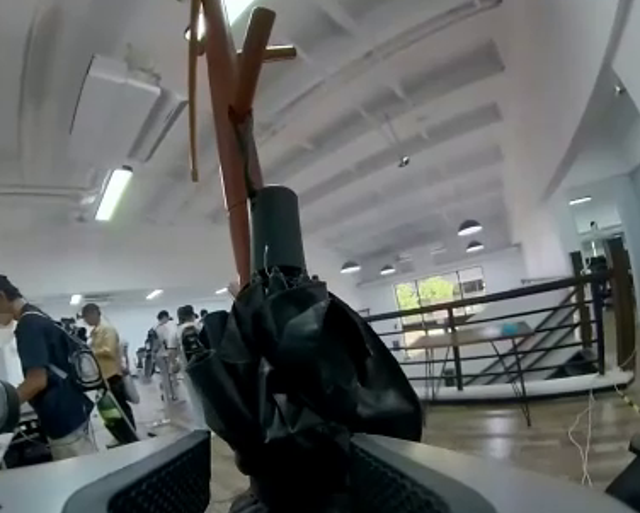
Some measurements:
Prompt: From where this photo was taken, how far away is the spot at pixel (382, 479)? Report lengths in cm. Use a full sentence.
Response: The distance from the camera to the spot at pixel (382, 479) is 7.0 cm.

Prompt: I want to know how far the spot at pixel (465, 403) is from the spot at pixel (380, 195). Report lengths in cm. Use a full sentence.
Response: Between the spot at pixel (465, 403) and the spot at pixel (380, 195), the distance is 368.8 cm.

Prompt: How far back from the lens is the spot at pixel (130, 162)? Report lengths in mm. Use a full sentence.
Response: The distance between the lens and the spot at pixel (130, 162) is 1992 mm.

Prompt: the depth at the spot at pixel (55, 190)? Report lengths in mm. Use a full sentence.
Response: Looking through the camera, the spot at pixel (55, 190) is about 1858 mm away.

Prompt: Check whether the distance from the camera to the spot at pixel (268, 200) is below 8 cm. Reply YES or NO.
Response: NO

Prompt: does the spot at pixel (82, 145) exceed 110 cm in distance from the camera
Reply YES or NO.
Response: YES

